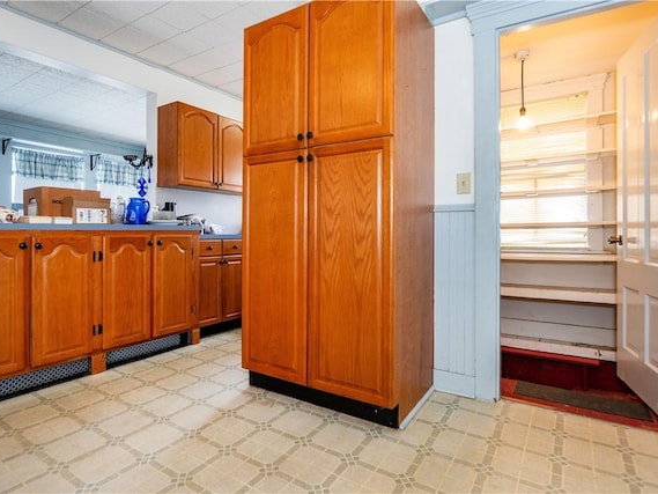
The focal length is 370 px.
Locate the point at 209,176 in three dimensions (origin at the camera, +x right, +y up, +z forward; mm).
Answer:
(-1130, 670, 3564)

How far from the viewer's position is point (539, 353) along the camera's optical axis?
2.78 metres

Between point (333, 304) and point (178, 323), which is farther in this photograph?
point (178, 323)

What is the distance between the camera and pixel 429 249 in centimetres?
207

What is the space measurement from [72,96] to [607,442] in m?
5.37

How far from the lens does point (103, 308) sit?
7.82 feet

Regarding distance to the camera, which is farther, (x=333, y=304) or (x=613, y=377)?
(x=613, y=377)

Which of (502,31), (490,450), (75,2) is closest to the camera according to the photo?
(490,450)

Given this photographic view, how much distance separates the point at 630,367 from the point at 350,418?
1.74 metres

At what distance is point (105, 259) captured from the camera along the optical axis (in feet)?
7.83

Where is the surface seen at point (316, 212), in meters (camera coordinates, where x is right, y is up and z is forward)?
(-0.06, 0.17, 1.84)

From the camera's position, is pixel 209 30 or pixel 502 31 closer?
pixel 502 31

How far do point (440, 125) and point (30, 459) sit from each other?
244 centimetres

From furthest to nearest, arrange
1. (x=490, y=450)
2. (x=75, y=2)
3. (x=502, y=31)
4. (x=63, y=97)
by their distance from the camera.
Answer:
(x=63, y=97), (x=75, y=2), (x=502, y=31), (x=490, y=450)

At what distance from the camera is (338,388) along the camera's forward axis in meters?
1.79

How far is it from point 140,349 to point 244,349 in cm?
106

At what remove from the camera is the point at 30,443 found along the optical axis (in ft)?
5.24

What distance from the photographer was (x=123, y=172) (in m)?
6.32

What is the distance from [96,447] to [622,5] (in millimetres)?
3077

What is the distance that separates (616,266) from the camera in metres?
2.59

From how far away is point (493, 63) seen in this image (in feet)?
6.44

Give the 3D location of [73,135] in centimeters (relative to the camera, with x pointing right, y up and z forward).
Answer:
(-371, 161, 548)

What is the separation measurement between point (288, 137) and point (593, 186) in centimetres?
231
